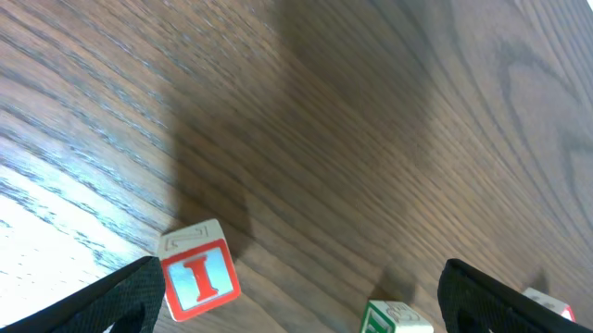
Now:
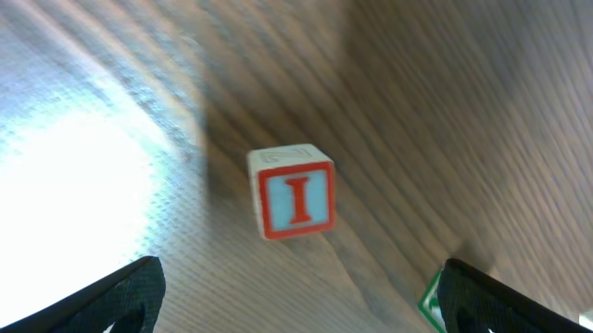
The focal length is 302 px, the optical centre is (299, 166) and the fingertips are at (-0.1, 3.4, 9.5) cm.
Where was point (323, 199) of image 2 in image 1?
[225, 272]
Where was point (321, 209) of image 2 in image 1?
[224, 281]
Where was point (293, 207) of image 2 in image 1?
[196, 286]
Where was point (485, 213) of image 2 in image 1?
[396, 241]
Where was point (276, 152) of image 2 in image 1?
[180, 235]
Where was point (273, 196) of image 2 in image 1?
[175, 280]
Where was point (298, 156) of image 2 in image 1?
[195, 238]
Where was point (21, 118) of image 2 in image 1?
out of view
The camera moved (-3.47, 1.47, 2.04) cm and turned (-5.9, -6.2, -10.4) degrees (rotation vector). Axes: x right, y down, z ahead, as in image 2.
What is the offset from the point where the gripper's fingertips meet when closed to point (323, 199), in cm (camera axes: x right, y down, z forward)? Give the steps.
Same point in image 1: (225, 272)
Lens distortion: small
Corrected for the turn = (225, 272) rotated by (5.9, 6.2, 10.4) degrees = (246, 225)
Shift in x = 246 - 323 = -77 px
Pixels from centre = 246 - 299 = -53 px
Depth = (focal length * move right - pixels from centre * move ahead) / shift = (302 * (-3.47) - (-53) * 2.04) / (-77) = (-1047.94 - (-108.12)) / (-77) = -939.82 / (-77) = 12.2 cm
Right of the camera = (x - centre x) * depth / focal length = (323 - 299) * 12.2 / 302 = 1.0 cm
Down from the camera = (y - centre y) * depth / focal length = (199 - 166) * 12.2 / 302 = 1.3 cm
Offset = (right, down, depth) - fingertips = (1.0, 1.3, 12.2) - (-0.1, 3.4, 9.5) = (1.1, -2.1, 2.7) cm
Would closing now pinch that exact spot? no
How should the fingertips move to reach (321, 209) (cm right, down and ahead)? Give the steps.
Same point in image 1: (224, 281)
Lens distortion: small
Corrected for the turn = (224, 281) rotated by (5.9, 6.2, 10.4) degrees = (244, 233)
Shift in x = 244 - 321 = -77 px
Pixels from centre = 244 - 299 = -55 px
Depth = (focal length * move right - pixels from centre * move ahead) / shift = (302 * (-3.47) - (-55) * 2.04) / (-77) = (-1047.94 - (-112.2)) / (-77) = -935.74 / (-77) = 12.2 cm
Right of the camera = (x - centre x) * depth / focal length = (321 - 299) * 12.2 / 302 = 0.9 cm
Down from the camera = (y - centre y) * depth / focal length = (209 - 166) * 12.2 / 302 = 1.7 cm
Offset = (right, down, depth) - fingertips = (0.9, 1.7, 12.2) - (-0.1, 3.4, 9.5) = (1.0, -1.7, 2.7) cm
Would closing now pinch that exact spot? no
